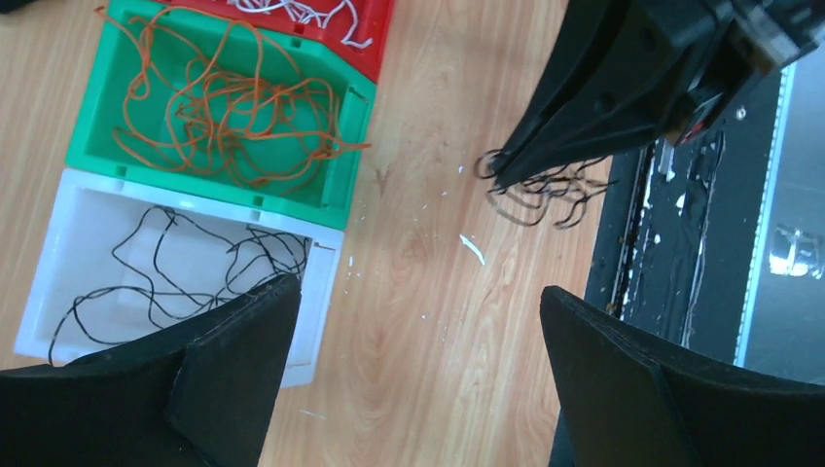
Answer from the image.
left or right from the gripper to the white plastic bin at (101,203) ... left
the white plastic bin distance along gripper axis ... 5 inches
